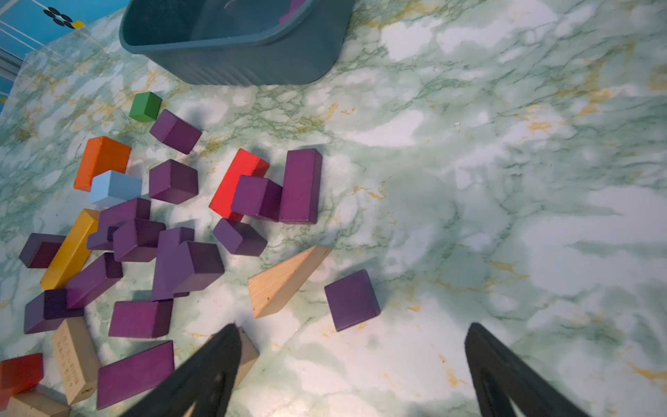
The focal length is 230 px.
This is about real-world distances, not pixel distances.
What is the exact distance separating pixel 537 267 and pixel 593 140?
8.8cm

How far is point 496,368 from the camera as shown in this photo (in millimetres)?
72

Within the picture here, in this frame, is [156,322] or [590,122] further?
[156,322]

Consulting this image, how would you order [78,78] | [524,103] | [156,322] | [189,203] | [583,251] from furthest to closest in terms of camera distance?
1. [78,78]
2. [189,203]
3. [156,322]
4. [524,103]
5. [583,251]

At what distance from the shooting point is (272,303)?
0.164 m

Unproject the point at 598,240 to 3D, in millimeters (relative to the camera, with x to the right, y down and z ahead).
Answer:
(152, 21, 141)

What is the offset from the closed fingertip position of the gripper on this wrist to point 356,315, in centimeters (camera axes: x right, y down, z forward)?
(0.6, 1.8, 5.8)

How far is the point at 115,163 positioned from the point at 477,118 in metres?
0.393

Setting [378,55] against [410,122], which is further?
[378,55]

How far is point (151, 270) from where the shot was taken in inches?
9.32

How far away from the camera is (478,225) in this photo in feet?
0.528

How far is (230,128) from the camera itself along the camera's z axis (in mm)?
253

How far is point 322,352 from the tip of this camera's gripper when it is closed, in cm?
9.1

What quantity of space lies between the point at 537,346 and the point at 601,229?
0.253 ft

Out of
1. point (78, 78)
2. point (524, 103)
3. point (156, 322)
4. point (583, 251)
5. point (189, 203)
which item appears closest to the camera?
point (583, 251)

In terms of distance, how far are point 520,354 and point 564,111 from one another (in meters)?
0.154

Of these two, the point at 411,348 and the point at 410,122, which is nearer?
the point at 411,348

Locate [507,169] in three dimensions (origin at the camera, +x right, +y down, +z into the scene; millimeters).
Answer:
(113, -23, 164)

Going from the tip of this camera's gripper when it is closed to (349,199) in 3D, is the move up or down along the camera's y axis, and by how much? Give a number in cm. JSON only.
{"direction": "up", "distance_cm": 5.4}

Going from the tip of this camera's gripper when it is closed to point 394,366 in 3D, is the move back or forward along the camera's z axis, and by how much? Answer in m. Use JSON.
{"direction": "forward", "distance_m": 0.059}

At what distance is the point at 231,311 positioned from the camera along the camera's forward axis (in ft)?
0.650

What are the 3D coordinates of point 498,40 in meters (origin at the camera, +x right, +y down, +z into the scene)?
(0.123, -0.124, 0.189)

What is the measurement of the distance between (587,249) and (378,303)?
132 millimetres

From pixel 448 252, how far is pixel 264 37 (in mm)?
195

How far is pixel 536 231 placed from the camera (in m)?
0.151

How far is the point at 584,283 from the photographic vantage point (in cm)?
13.8

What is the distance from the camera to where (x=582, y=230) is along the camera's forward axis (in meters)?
0.144
